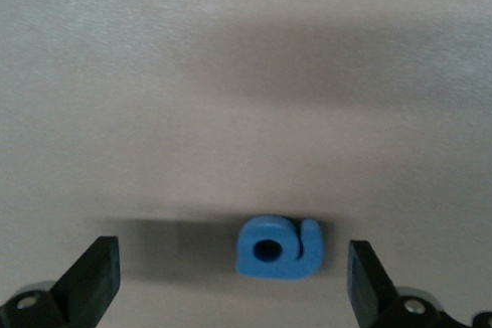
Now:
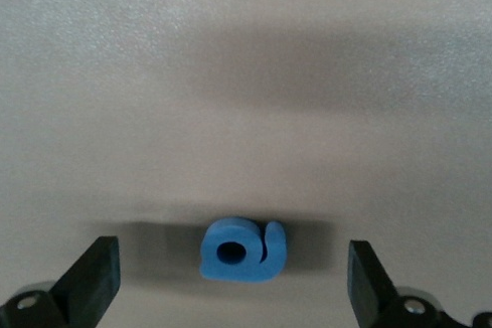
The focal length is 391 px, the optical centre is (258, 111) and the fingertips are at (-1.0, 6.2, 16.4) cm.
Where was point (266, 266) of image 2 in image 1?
[302, 263]
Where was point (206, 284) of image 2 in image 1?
[234, 282]
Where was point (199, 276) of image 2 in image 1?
[233, 274]
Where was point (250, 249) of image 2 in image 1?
[286, 246]
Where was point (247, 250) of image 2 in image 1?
[283, 247]
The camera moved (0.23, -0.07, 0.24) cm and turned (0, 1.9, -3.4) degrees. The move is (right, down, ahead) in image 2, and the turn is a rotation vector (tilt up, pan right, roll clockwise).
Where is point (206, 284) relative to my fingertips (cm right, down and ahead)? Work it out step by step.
In image 1: (234, 282)
Lens distortion: small
With the camera's turn undone = (234, 282) rotated by (0, -1.9, 3.4) degrees = (211, 280)
Parallax in x = 211 - 206 = 5 px, too small to triangulate
Depth ~ 16.4 cm
Right of the camera = (x - centre x) * depth / focal length = (206 - 258) * 16.4 / 391 = -2.2 cm
Down from the camera = (y - centre y) * depth / focal length = (284 - 111) * 16.4 / 391 = 7.3 cm
From the fingertips = (right, down, depth) - fingertips = (-2.2, 7.3, 16.4) - (-1.0, 6.2, 16.4) = (-1.2, 1.1, 0.0) cm
Between the fingers? maybe
